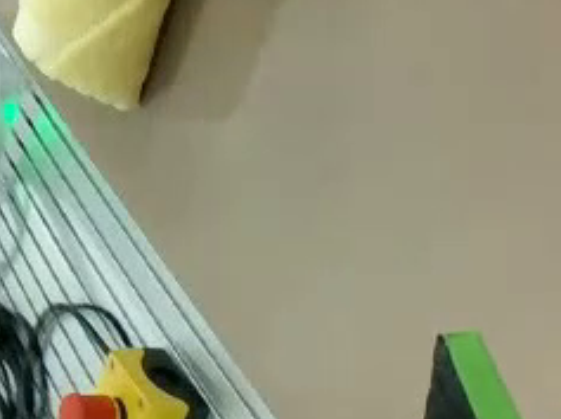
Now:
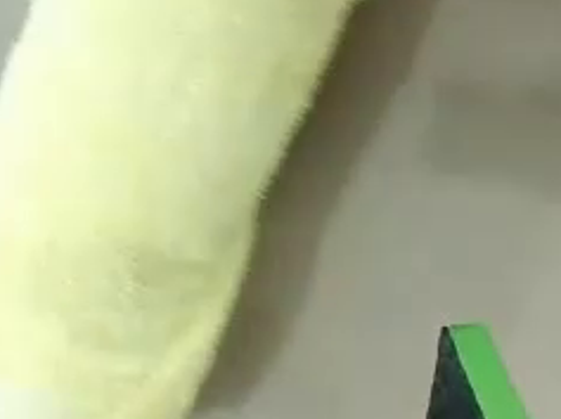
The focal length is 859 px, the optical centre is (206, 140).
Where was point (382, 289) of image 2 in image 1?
[231, 2]
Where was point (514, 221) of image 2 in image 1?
out of view
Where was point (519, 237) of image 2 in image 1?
out of view
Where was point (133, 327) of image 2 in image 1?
out of view
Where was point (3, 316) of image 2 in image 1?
out of view
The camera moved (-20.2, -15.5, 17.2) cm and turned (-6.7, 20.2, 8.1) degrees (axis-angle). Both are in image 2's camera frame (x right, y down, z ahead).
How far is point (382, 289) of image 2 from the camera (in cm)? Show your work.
In image 1: (231, 2)
Lens distortion: small
Corrected for the turn = (231, 2) rotated by (6.7, -20.2, -8.1) degrees = (-115, -95)
Disparity in x = -115 - 382 = -497 px
Pixels from centre = -115 - 206 = -321 px
Depth = (focal length × move right - pixels from centre × move ahead) / disparity = (859 × (-20.2) - (-321) × 17.2) / (-497) = (-17351.8 - (-5521.2)) / (-497) = -11830.6 / (-497) = 23.8 cm
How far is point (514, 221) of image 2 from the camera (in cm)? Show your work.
In image 1: out of view, so can't triangulate
Depth by eye ≈ 21.4 cm
